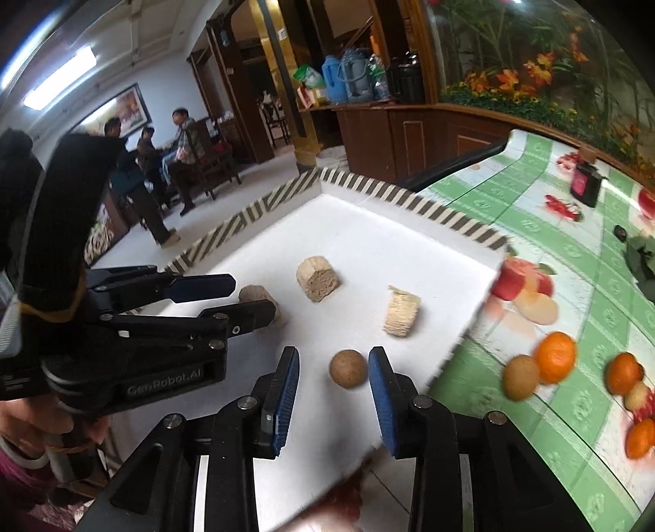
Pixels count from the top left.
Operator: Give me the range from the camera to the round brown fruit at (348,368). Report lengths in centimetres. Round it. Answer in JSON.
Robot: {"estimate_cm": 14}
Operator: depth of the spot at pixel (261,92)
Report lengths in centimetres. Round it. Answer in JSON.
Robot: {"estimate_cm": 304}
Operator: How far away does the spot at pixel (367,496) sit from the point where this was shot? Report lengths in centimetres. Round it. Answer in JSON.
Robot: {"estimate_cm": 10}
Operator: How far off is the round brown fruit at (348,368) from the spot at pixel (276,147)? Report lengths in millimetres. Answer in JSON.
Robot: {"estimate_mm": 4212}
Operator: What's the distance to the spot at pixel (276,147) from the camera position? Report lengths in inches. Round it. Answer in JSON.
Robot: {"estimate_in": 139}
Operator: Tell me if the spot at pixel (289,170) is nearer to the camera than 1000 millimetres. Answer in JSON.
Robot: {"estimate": false}
